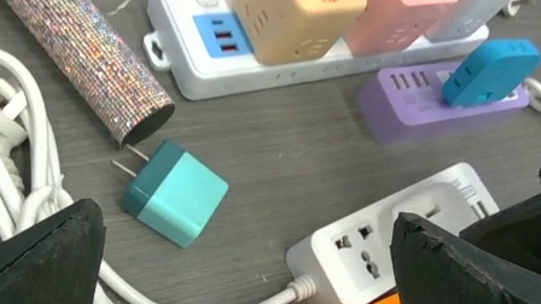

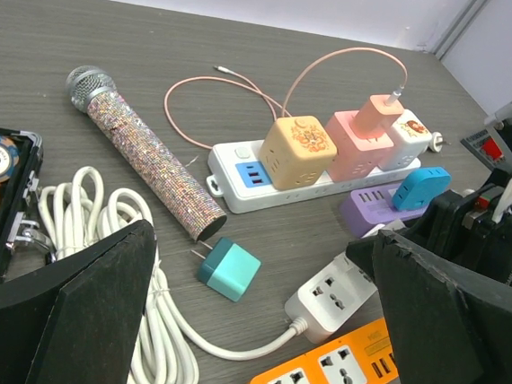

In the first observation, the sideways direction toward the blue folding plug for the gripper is left.
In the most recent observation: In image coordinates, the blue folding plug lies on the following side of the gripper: right.
